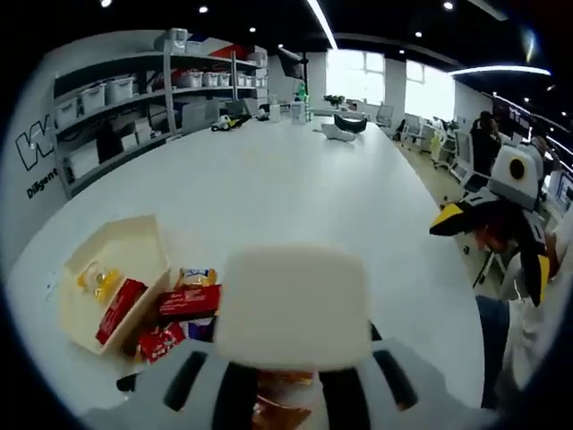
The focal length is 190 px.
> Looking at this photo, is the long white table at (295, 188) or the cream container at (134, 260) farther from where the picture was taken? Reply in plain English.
That's the long white table.
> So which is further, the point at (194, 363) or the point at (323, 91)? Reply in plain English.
The point at (323, 91) is deeper.
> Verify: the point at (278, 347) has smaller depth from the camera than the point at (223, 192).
yes
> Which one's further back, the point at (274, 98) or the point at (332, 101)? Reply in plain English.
I'd go with the point at (332, 101).
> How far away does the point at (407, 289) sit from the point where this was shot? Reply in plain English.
I'd estimate 152mm.
